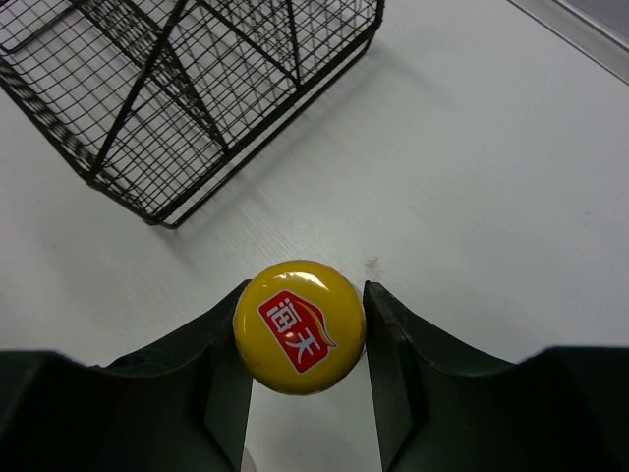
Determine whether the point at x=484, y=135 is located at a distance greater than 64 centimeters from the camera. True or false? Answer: false
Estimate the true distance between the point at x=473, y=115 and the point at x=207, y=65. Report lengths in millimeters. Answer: 230 millimeters
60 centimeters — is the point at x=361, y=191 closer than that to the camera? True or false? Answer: true
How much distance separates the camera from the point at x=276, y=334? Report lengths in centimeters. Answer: 9.4 centimeters
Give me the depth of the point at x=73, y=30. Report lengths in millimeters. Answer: 359 millimeters
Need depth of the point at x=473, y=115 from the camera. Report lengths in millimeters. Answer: 313 millimeters
